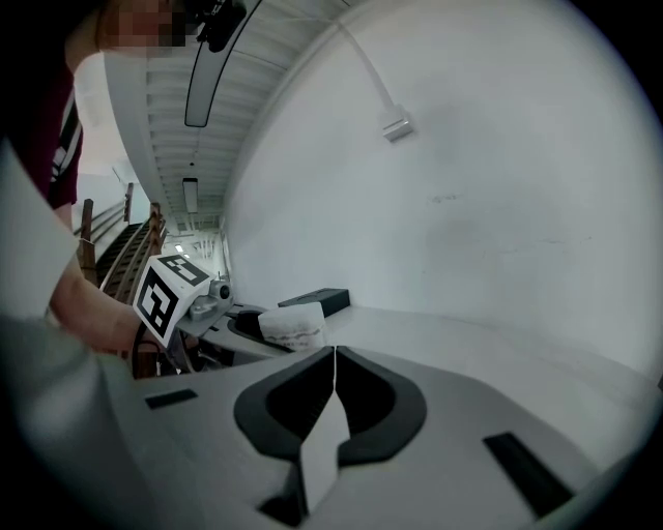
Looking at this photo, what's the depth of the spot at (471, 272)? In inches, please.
12.4 in
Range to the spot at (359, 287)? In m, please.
0.586 m
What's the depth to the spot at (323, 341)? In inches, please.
6.0 in
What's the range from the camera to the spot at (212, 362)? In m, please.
0.125 m
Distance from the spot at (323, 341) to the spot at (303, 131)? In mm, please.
981 mm
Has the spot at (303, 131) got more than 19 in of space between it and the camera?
yes
